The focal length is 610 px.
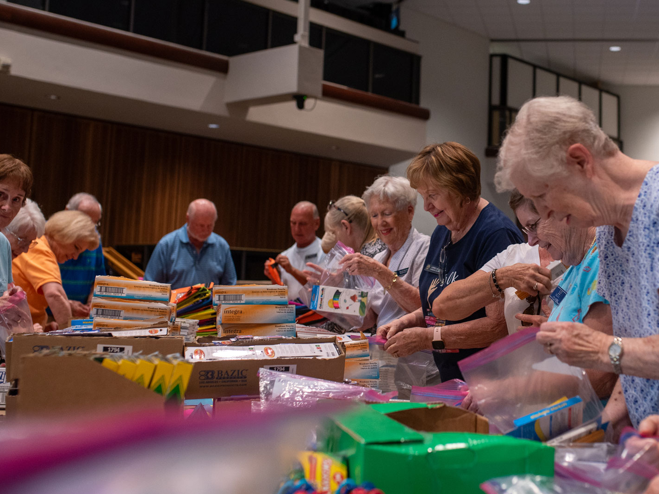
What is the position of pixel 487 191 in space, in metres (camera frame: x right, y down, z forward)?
(3.03, -1.07, 11.70)

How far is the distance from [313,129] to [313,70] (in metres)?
1.74

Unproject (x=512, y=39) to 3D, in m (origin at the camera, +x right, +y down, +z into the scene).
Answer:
(3.47, -3.93, 11.49)

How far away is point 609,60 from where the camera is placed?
1207cm

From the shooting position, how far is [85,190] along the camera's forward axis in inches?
318

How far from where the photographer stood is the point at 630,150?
13492 millimetres

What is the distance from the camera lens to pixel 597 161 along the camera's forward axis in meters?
1.23

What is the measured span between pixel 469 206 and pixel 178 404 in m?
1.43

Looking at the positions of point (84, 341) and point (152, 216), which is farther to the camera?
point (152, 216)

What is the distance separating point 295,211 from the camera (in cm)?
541

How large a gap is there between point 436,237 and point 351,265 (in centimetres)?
39

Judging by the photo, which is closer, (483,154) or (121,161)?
(121,161)

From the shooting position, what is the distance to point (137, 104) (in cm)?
733

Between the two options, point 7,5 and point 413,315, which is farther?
point 7,5

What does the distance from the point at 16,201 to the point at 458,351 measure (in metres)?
1.87

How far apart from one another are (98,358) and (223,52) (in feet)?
24.3

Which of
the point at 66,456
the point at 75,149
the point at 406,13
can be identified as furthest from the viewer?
the point at 406,13

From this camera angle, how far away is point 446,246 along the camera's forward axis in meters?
2.36

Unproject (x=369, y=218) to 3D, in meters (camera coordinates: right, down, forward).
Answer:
(0.24, -0.17, 3.58)

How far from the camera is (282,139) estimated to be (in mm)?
9172

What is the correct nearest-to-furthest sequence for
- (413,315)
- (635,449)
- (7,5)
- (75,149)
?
1. (635,449)
2. (413,315)
3. (7,5)
4. (75,149)

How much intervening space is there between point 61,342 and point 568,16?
10.4m

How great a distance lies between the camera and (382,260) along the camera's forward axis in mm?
3132
